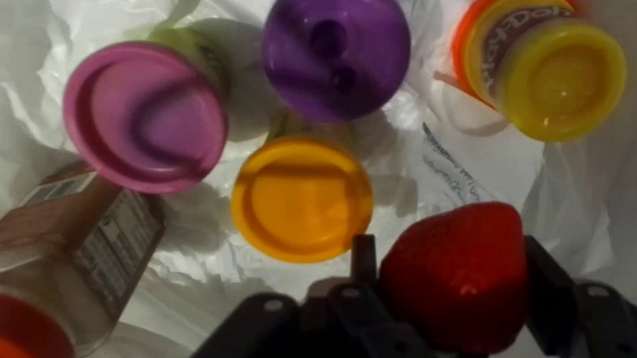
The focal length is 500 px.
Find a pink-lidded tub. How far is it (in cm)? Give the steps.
Location: (145, 119)
Endpoints: (64, 117), (226, 117)
Size in the image = 226 − 64 = 162 px
True size ≈ 5.1 cm
Distance from the camera = focal length × true size ÷ size in the image = 500 × 5.1 ÷ 162 = 15.7 cm
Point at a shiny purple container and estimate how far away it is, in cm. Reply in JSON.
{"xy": [337, 50], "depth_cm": 14.7}
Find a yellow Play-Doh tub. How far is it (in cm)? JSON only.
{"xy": [563, 81], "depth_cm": 15.7}
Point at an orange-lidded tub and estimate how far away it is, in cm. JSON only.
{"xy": [302, 201], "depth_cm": 18.0}
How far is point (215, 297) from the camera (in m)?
0.26
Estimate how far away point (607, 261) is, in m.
0.20
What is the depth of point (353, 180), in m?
0.17
